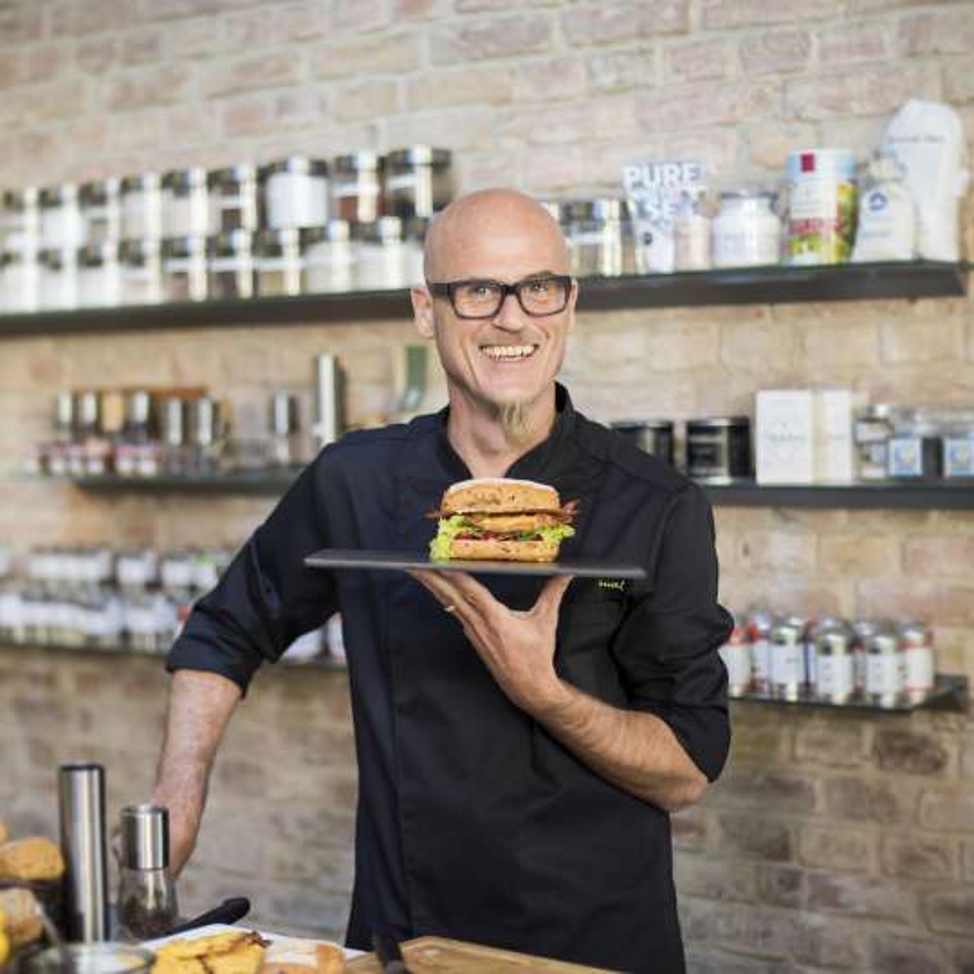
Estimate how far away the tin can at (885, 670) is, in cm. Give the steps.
Edges: (884, 631), (884, 708)
Actual size ≈ 14.5 cm
Size in pixels = 708 - 631 = 77 px
Focal length ≈ 1720 px
Distance from the camera = focal length · actual size / size in pixels = 1720 · 14.5 / 77 = 323.9 cm
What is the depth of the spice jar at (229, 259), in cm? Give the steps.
Edges: (236, 229), (236, 298)
Actual size ≈ 15.9 cm
Size in pixels = 298 - 229 = 69 px
Distance from the camera = focal length · actual size / size in pixels = 1720 · 15.9 / 69 = 396.3 cm
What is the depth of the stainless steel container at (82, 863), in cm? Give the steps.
Edges: (81, 762), (86, 943)
Actual size ≈ 16.4 cm
Size in pixels = √((86 - 81)² + (943 - 762)²) = 181 px
Distance from the camera = focal length · actual size / size in pixels = 1720 · 16.4 / 181 = 155.8 cm
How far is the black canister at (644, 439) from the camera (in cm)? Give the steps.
Edges: (611, 427), (674, 427)
Actual size ≈ 12.5 cm
Size in pixels = 674 - 611 = 63 px
Distance from the camera = focal length · actual size / size in pixels = 1720 · 12.5 / 63 = 341.3 cm
